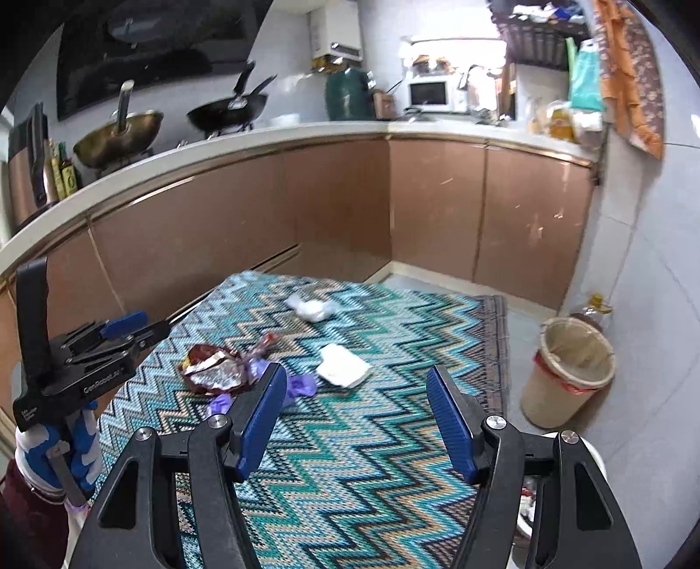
Measured from the camera, the snack wrapper near (215,370) is 0.344 m away.
From the viewpoint of this photo, the cloth near (372,438) is 0.273 m away.
Of the beige waste bin near (569,372) and the tissue near (344,371), the more remote from the camera is the beige waste bin.
